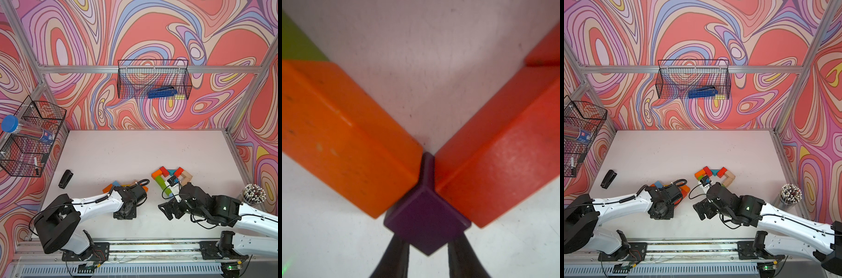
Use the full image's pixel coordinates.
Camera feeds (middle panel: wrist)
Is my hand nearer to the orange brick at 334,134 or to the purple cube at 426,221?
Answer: The purple cube.
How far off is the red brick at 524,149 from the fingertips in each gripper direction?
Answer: Right 3.4 cm, then up 6.0 cm, then back 1.5 cm.
